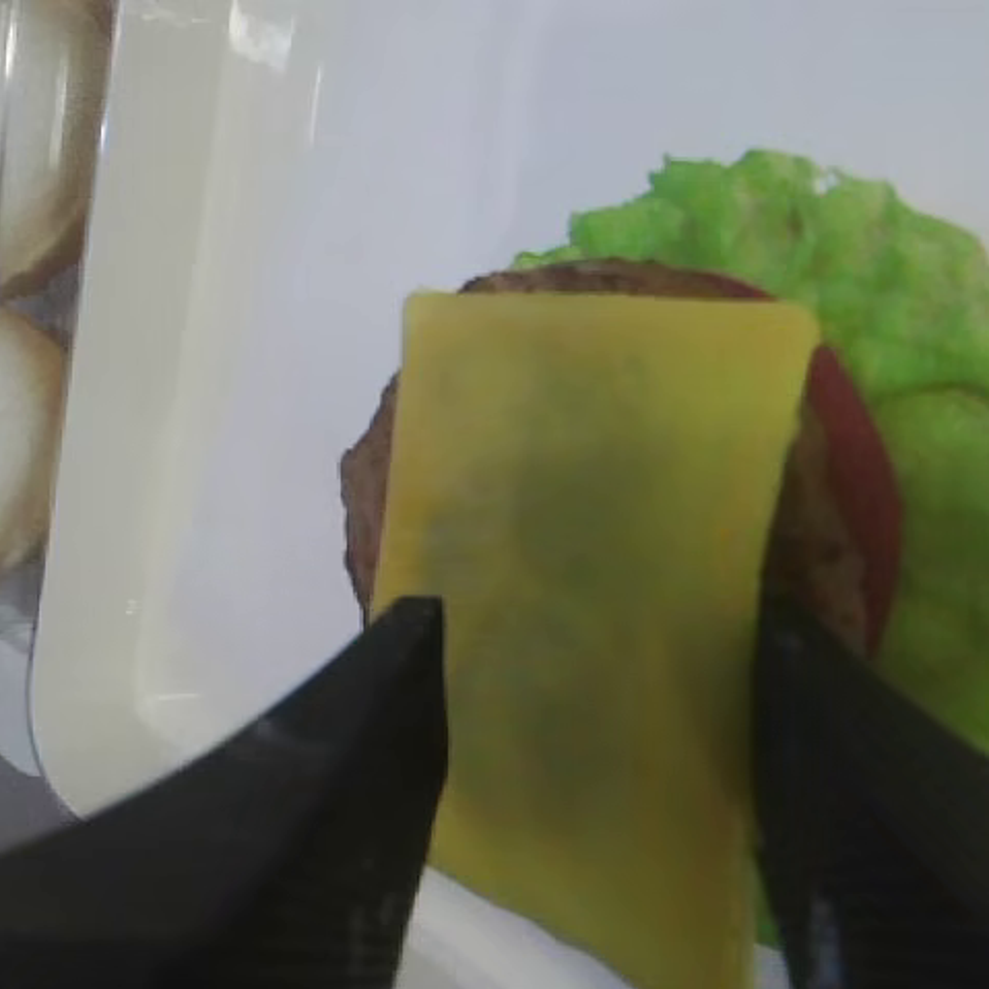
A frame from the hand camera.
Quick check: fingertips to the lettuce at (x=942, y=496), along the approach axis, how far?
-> 2.0 cm
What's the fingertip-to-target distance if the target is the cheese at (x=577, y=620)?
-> 0.8 cm
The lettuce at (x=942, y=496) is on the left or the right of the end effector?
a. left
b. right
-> b
